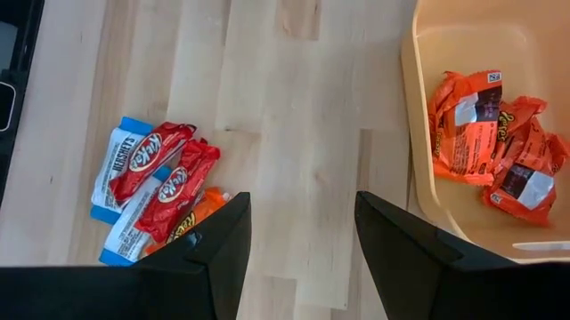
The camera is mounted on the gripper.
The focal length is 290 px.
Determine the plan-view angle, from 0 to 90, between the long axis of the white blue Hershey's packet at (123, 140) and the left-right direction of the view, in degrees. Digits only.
73

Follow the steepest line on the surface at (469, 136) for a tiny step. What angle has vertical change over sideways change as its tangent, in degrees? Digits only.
19

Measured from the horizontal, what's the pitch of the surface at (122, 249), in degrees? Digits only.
9

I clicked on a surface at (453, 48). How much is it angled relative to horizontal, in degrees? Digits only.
1

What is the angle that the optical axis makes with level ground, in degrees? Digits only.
83

